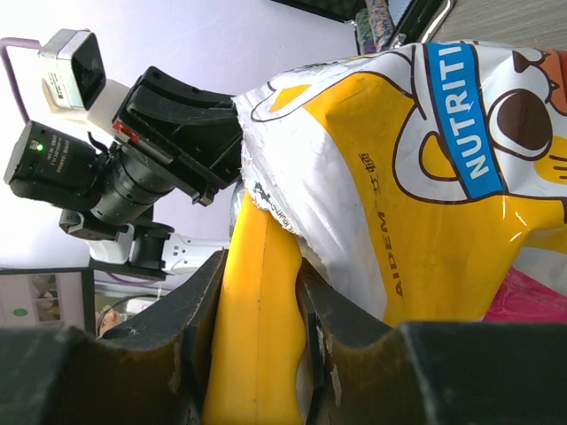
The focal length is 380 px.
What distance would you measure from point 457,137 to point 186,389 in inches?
5.16

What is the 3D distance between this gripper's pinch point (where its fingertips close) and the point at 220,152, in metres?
0.169

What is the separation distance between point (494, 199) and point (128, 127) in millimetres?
232

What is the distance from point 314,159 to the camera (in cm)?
12.5

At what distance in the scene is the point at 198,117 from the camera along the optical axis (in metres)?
0.278

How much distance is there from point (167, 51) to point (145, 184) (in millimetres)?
540

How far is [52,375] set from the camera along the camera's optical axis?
36 mm

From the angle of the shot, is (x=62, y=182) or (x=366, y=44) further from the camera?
(x=366, y=44)

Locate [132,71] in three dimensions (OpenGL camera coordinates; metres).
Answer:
(-0.302, 0.282, -0.749)

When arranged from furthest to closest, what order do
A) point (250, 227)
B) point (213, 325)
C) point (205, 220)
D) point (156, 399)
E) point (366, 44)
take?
point (205, 220) → point (366, 44) → point (250, 227) → point (213, 325) → point (156, 399)

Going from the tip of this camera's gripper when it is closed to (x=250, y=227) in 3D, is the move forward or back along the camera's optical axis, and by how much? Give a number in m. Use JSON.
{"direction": "back", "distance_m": 0.027}

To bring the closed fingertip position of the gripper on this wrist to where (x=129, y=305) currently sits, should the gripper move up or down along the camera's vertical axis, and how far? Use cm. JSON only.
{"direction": "down", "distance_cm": 19.5}

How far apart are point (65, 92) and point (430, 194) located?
0.241m

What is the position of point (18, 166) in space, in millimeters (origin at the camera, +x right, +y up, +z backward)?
(-203, 35, -282)

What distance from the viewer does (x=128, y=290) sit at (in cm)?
87.4

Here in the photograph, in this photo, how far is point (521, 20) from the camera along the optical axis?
407 mm

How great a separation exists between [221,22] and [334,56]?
24.6cm

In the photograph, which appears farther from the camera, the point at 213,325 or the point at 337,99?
the point at 337,99

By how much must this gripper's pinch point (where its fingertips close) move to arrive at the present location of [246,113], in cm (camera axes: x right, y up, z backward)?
(-0.5, 5.8, -0.9)

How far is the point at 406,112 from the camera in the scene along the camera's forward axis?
0.491ft

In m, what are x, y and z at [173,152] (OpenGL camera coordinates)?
(-0.084, 0.045, -0.287)

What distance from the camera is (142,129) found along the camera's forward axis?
0.898 ft

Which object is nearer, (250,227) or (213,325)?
(213,325)

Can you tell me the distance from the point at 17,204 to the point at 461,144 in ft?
2.907

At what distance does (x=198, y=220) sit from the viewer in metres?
0.864

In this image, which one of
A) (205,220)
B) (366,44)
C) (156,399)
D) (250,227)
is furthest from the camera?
(205,220)

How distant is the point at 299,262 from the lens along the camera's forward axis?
0.119 m
